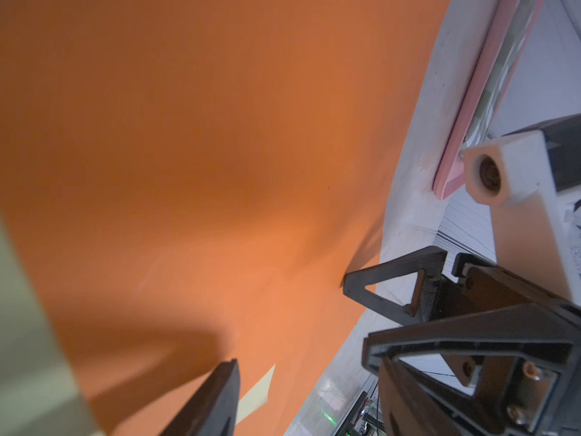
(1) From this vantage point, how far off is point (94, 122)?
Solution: 4.6 cm.
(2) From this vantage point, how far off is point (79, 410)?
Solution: 6.2 cm.
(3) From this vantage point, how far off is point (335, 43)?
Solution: 8.0 cm.
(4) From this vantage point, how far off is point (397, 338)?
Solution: 10.3 cm.
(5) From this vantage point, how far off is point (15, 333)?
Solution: 4.8 cm.
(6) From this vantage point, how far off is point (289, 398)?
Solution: 17.8 cm.
